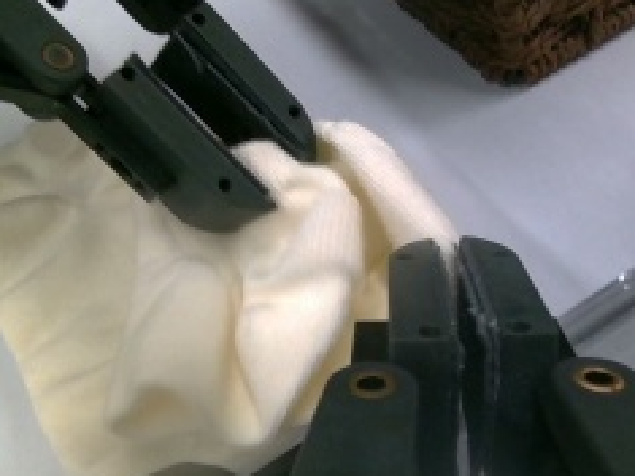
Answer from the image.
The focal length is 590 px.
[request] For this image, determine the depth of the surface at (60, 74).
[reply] roughly 0.112 metres
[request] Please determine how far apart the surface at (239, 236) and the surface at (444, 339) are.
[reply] roughly 0.050 metres
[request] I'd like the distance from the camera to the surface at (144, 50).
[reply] roughly 0.241 metres
